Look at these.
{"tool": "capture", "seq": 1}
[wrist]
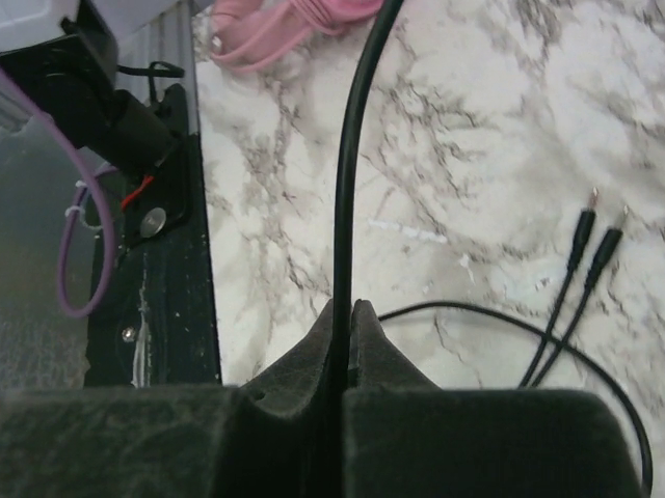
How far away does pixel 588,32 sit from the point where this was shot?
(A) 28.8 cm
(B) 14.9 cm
(A)
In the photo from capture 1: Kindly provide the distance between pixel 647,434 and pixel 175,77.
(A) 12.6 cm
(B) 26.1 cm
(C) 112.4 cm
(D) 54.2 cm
(D)
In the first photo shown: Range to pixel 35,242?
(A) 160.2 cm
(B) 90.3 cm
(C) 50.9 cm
(C)
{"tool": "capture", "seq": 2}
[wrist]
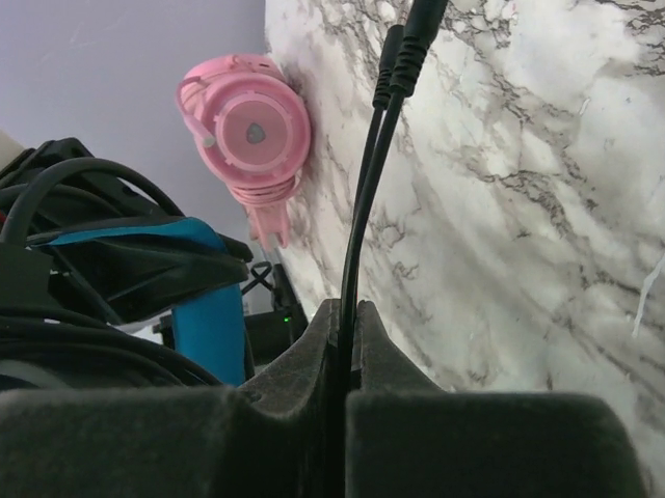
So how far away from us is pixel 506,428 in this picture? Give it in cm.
3.1 cm
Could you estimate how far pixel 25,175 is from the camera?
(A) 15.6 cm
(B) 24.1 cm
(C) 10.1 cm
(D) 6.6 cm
(B)
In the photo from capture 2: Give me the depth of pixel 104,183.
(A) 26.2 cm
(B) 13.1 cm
(A)
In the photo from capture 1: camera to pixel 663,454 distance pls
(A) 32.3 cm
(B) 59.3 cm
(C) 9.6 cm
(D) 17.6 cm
(D)
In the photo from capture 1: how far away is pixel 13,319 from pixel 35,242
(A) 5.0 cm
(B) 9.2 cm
(B)
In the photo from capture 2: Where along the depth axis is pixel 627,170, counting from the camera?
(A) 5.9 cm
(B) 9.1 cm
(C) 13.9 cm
(C)
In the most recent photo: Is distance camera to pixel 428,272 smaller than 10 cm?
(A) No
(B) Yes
(A)
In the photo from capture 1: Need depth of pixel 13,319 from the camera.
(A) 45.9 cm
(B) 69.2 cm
(A)
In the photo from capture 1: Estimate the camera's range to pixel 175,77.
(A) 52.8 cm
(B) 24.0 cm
(A)
